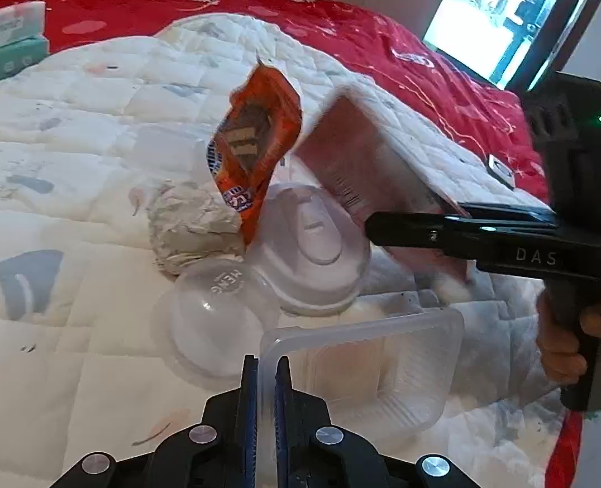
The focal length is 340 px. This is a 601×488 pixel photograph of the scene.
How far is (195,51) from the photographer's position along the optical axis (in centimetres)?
43.7

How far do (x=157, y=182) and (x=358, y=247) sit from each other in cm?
14.9

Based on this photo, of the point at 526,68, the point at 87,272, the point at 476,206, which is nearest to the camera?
the point at 87,272

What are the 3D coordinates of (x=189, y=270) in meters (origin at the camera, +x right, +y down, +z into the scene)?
(-0.055, 0.013, 0.165)

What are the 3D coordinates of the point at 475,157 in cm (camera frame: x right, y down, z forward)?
(30.0, -15.4, 52.6)

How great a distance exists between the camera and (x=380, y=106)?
0.492m

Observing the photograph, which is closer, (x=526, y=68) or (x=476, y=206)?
(x=476, y=206)

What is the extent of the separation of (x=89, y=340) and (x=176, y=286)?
0.052 meters

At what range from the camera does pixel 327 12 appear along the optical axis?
1.066 metres

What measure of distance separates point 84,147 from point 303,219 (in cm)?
18.9

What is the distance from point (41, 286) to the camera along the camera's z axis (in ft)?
0.462

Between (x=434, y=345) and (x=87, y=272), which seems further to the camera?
(x=87, y=272)

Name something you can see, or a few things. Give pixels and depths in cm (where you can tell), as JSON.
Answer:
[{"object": "pink wrapper", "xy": [366, 158]}, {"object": "orange snack bag", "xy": [252, 141]}, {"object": "crumpled paper ball", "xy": [191, 231], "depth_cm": 16.8}, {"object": "clear round lid", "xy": [215, 316]}, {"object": "white domed lid", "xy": [309, 259], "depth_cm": 20.5}, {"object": "clear plastic tray", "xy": [375, 365]}]

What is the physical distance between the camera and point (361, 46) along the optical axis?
0.882m

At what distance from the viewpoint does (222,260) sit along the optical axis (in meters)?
0.176

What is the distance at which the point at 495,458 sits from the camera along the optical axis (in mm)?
171

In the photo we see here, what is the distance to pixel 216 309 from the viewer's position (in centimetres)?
16.5

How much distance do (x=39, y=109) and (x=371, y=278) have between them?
0.340 m
